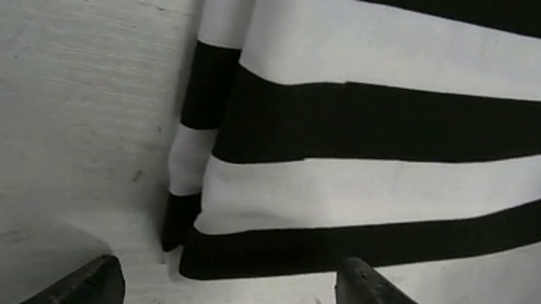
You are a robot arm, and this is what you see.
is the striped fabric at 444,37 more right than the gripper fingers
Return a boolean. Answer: True
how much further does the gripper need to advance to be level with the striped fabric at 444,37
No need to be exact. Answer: 5 centimeters
